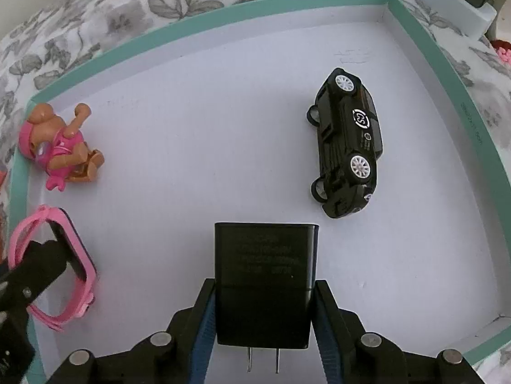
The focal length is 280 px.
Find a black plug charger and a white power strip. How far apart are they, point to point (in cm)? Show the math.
Black plug charger: at (263, 262), depth ≈ 10.5 cm
White power strip: at (456, 12), depth ≈ 15.5 cm
Offset in the image plane ≈ 26.2 cm
Depth offset = 15.5 - 10.5 = 5.0 cm
Distance = √(offset in the image plane² + depth offset²) = √(26.2² + 5.0²) = 26.7 cm
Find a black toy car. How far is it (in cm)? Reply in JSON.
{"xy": [344, 112], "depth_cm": 11.7}
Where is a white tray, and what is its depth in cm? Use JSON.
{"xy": [200, 127], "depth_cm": 15.7}
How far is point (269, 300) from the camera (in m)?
0.103
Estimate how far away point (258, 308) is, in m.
0.103
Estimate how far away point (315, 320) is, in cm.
10.4
